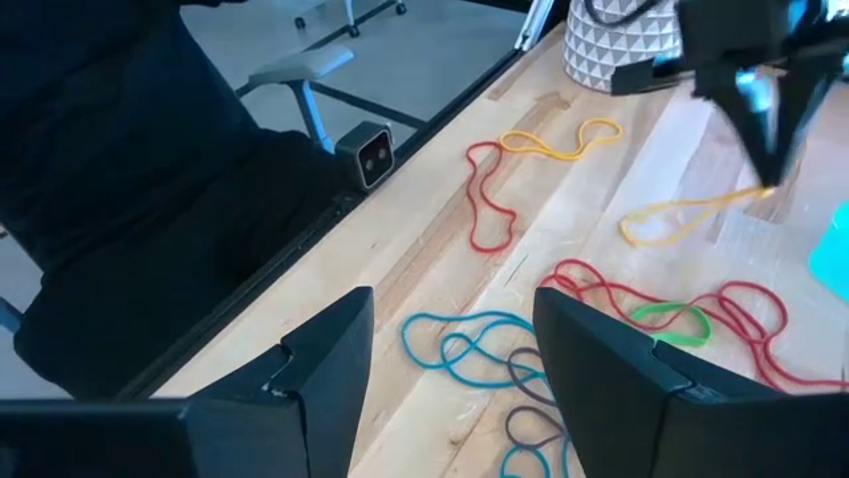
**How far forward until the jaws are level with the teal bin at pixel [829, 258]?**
roughly 18.9 cm

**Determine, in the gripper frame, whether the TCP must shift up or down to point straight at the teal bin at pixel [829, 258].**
down

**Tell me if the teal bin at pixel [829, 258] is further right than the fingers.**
yep

